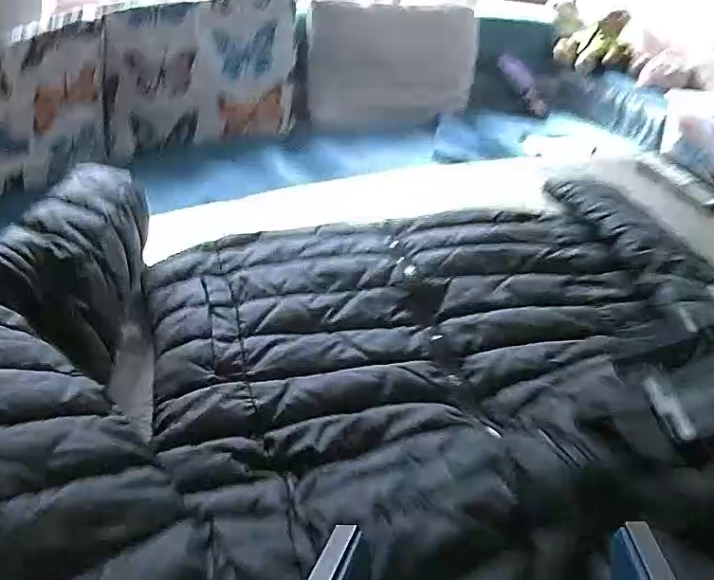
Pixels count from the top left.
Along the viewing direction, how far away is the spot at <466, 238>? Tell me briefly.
That's 535 mm.
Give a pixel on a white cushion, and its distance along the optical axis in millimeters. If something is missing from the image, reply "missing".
<389, 52>, 1878 mm
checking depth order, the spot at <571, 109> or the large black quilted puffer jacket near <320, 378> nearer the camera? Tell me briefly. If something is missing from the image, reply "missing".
The large black quilted puffer jacket near <320, 378> is in front.
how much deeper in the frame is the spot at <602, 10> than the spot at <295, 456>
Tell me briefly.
1771 mm farther.
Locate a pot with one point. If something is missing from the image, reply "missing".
missing
